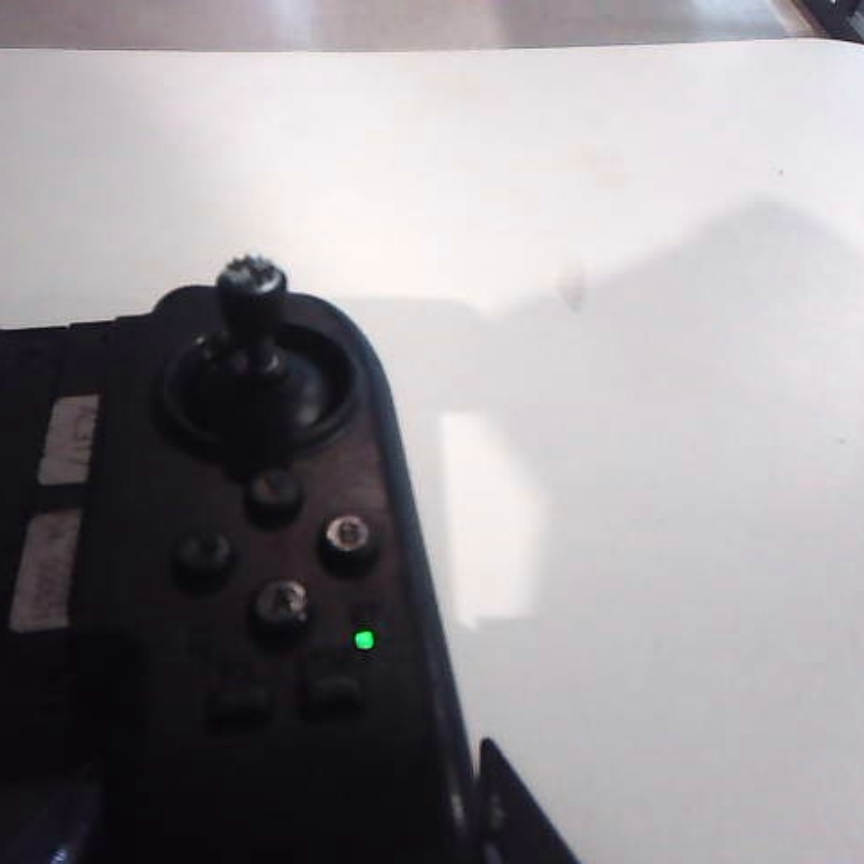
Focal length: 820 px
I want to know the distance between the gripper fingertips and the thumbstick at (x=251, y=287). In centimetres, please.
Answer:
Approx. 5.7 centimetres.
